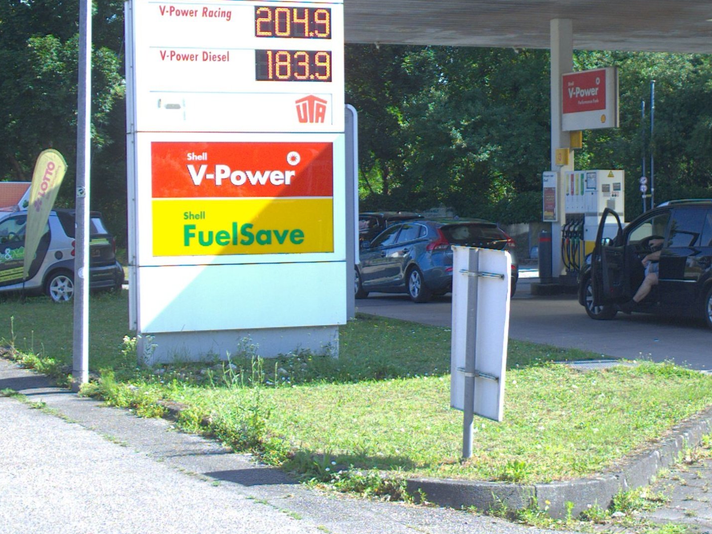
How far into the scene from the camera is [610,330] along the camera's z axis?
2124 centimetres

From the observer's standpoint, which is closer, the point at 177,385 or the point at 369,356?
the point at 177,385

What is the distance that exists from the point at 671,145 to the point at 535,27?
1445 cm

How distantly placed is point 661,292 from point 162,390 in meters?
9.17

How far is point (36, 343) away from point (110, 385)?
478 centimetres

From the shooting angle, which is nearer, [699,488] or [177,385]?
[699,488]

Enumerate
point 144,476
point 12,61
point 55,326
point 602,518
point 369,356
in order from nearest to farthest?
point 602,518
point 144,476
point 369,356
point 55,326
point 12,61

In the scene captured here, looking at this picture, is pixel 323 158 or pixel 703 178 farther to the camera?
pixel 703 178

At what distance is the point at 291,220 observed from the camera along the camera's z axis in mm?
15968

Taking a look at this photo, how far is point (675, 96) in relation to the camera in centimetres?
4492

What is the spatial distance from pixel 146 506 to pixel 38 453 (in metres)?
2.35

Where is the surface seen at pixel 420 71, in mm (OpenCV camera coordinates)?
(1755, -5306, 46509)

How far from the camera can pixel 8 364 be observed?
17.9 metres

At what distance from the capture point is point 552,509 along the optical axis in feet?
31.1

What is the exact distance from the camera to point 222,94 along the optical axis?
15.7m

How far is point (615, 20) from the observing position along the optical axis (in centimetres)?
2979

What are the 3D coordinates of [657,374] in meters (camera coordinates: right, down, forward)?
(2.73, 0.97, 15.37)

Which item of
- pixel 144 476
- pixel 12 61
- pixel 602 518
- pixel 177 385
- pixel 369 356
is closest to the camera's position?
pixel 602 518

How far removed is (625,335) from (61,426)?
9459mm

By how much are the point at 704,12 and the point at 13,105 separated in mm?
21217

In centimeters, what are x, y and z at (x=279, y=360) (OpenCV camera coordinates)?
(-72, 87, 1599)

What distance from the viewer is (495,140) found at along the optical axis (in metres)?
46.5

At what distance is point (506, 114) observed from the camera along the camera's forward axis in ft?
154
